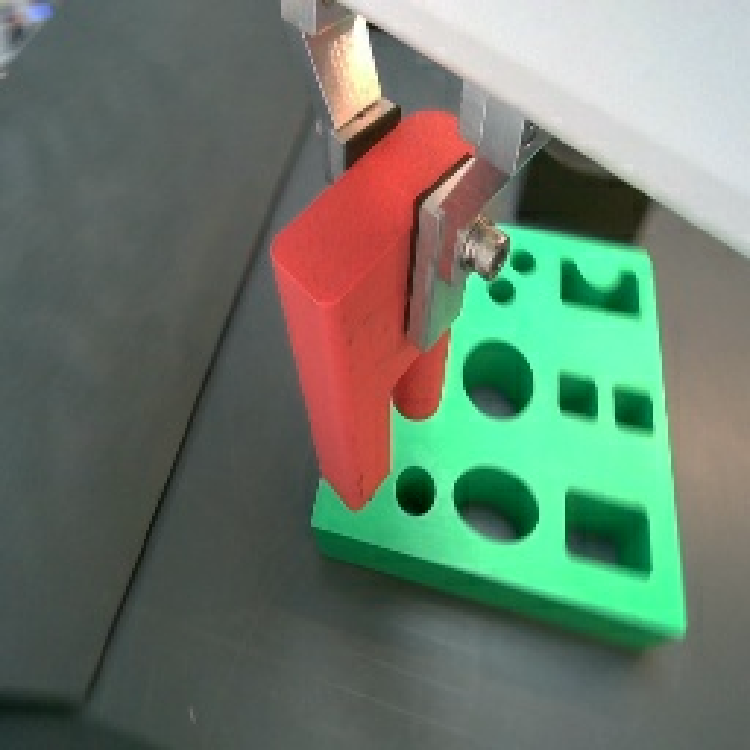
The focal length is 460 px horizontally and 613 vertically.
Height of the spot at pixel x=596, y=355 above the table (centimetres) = 4.9
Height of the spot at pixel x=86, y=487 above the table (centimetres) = 4.5
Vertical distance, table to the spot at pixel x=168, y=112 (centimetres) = 9.4
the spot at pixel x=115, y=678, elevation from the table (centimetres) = 0.0
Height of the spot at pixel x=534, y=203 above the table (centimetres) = 2.1
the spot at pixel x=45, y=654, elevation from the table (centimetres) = 3.1
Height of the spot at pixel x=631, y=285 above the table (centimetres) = 4.2
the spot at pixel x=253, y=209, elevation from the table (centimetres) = 1.9
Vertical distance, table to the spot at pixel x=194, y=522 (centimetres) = 0.0
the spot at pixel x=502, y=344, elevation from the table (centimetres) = 4.6
